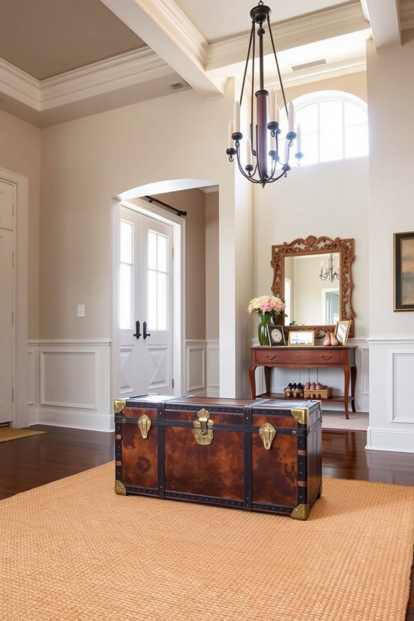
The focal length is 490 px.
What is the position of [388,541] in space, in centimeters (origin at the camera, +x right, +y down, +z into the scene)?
(74, 94, 199)

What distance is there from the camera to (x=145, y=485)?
258 centimetres

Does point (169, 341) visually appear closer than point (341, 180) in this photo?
No

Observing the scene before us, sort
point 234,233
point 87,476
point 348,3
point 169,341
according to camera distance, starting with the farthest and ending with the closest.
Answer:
1. point 169,341
2. point 234,233
3. point 348,3
4. point 87,476

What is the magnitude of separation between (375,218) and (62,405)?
3.59m

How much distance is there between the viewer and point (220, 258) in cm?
463

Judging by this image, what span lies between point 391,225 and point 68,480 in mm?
2958

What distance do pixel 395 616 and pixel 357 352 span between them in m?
3.89

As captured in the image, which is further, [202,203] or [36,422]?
[202,203]

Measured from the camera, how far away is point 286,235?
5.41m

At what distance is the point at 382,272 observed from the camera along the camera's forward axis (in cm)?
383

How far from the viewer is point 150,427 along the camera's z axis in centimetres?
258

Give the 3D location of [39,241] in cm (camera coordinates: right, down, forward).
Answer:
(-187, -76, 542)

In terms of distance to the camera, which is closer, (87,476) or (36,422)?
(87,476)

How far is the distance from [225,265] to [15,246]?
224 cm

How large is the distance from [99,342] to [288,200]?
2564mm

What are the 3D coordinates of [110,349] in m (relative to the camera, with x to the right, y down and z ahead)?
(-0.96, 0.38, 4.86)

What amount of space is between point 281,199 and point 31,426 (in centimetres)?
364

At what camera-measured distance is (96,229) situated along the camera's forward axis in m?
5.06

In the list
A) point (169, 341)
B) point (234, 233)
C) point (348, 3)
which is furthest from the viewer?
point (169, 341)

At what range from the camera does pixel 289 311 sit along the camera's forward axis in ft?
17.5

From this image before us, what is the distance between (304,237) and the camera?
5.37 m

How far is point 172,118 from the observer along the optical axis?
15.7 ft
